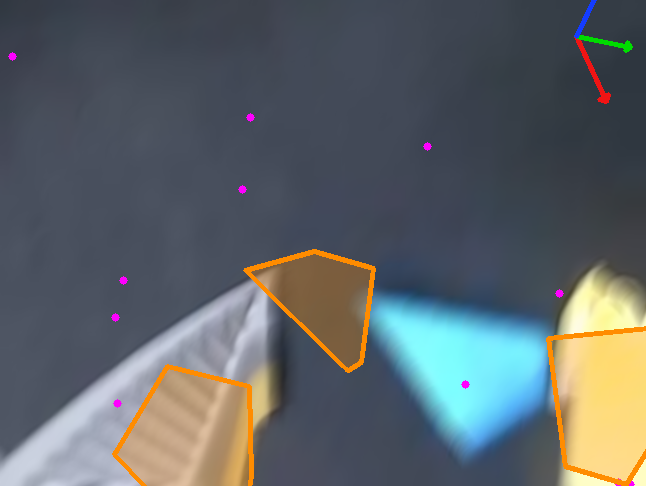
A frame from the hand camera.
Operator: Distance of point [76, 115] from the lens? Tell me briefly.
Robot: That's 192 millimetres.
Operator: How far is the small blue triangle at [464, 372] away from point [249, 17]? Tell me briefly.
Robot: ~88 millimetres
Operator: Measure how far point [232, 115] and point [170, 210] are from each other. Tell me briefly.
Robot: About 25 millimetres, straight-line.
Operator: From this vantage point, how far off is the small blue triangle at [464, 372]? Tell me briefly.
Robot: It's about 178 millimetres away.
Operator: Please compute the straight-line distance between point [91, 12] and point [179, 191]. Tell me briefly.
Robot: Roughly 46 millimetres in a straight line.
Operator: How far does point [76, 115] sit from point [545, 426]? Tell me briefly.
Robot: It comes to 121 millimetres.
